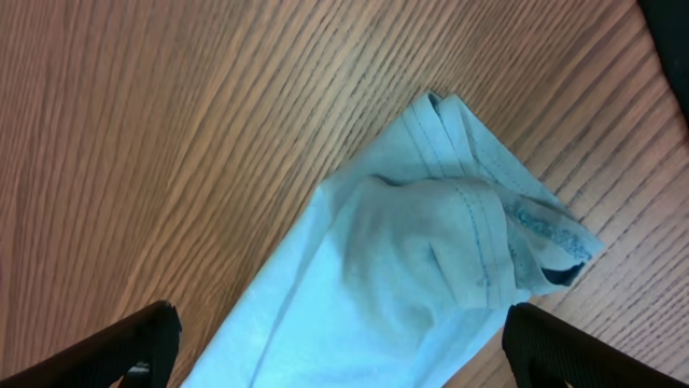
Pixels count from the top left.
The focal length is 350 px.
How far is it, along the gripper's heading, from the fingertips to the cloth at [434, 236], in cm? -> Approx. 7 cm
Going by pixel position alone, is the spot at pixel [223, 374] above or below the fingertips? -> Below
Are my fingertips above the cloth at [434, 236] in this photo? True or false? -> False
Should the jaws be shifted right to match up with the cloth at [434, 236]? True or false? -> True
